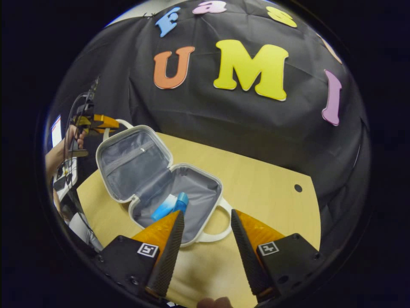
- Along the viewing direction, how far away is the spot at pixel <113, 87>?
- 65.1 cm
- What is the distance between the spot at pixel <269, 176> and the spot at pixel <256, 234>, measured point to point?
- 55.3 cm
- Find the distance between the spot at pixel <151, 124> and the camera.
- 78.0 cm
- Give me the depth of the spot at pixel <155, 247>.
- 6.6 cm
- How far are the spot at pixel <193, 132> and the spot at pixel <155, 247> from each other?
- 76.0 cm
- What's the range from the camera to the spot at pixel <193, 132>?
- 79.8 cm
